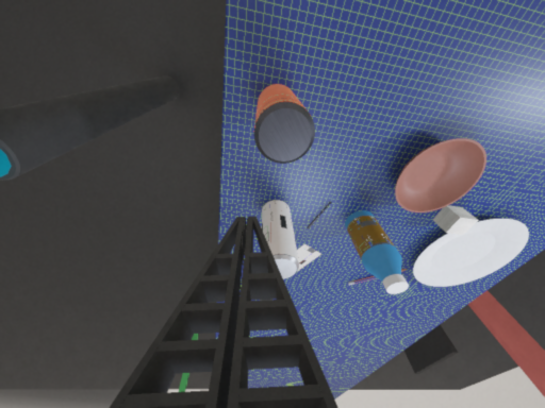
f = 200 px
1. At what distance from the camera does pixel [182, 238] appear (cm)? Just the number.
137.9
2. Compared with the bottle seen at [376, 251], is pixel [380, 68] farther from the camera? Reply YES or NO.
NO
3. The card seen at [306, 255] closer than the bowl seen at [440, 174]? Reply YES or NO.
NO
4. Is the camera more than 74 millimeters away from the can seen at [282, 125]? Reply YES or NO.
YES
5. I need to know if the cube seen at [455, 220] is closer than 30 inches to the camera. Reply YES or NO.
YES
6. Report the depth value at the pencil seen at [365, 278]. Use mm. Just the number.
524
